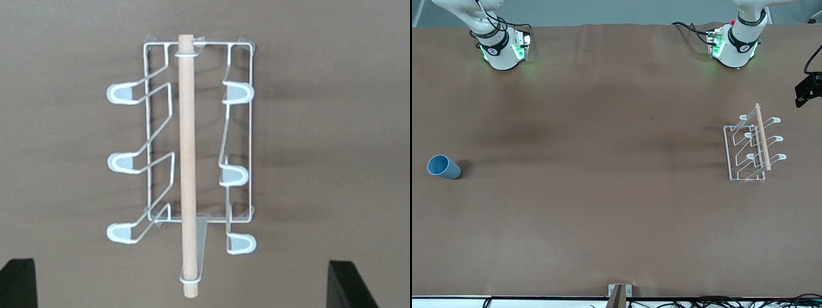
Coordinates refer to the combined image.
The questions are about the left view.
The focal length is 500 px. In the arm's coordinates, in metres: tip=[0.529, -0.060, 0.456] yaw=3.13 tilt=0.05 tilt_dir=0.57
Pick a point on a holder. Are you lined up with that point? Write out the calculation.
Holder: pixel (234, 175)
Going straight down, the gripper lands at: (221, 109)
Error right in the picture: about 0.016 m
Error up in the picture: about -0.042 m
Picture right, in the arm's axes = (cos(yaw), sin(yaw)) = (cos(3.13), sin(3.13)) = (-1.000, 0.012)
Picture up, in the arm's axes = (-sin(yaw), cos(yaw)) = (-0.012, -1.000)
Move = error right * picture right + error up * picture up = 0.016 * (-1.000, 0.012) + (-0.042) * (-0.012, -1.000) = (-0.015, 0.042) m
Target = tip + move = (0.529, -0.060) + (-0.015, 0.042) = (0.514, -0.018) m
Distance to move = sqrt((-0.015)^2 + 0.042^2) = 0.045 m
Lined up (within 0.02 m)? 0.045 >= 0.02, so no
